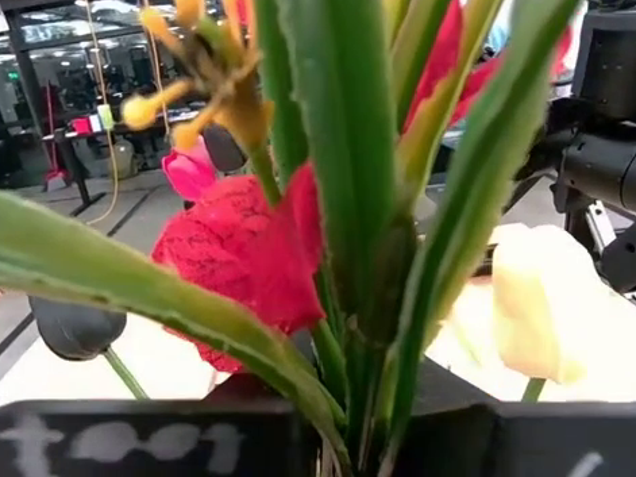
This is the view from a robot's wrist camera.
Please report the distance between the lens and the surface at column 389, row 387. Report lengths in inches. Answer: 2.6
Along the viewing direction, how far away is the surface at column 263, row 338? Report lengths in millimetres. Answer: 68
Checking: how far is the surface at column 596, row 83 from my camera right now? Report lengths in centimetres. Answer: 32.1
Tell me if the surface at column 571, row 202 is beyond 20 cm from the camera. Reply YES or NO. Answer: YES.
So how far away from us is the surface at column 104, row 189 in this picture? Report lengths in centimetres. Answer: 446.7
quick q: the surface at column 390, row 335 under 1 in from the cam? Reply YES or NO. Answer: NO.
